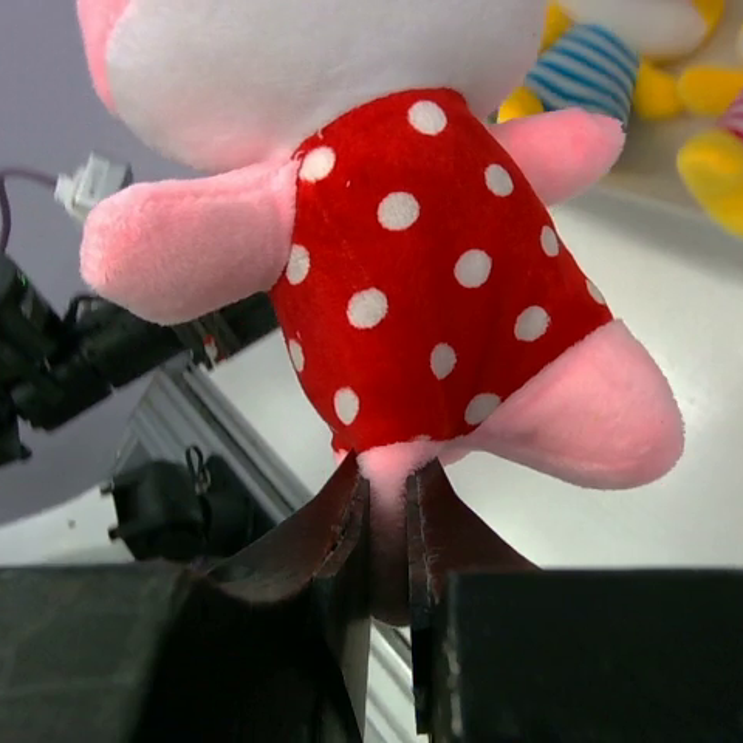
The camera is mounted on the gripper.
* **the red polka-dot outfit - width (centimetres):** 6
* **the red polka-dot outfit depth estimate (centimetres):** 12
